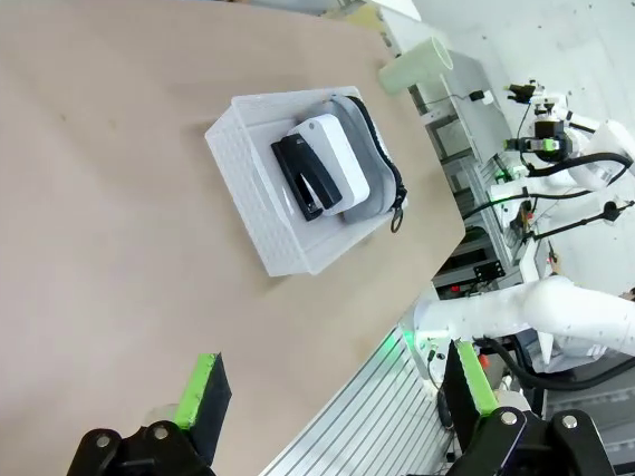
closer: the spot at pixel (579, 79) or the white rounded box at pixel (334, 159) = the white rounded box at pixel (334, 159)
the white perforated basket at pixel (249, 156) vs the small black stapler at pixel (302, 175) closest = the white perforated basket
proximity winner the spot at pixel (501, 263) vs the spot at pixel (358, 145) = the spot at pixel (358, 145)
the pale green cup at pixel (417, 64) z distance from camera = 81.8 centimeters
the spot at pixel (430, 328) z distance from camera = 95.6 centimeters
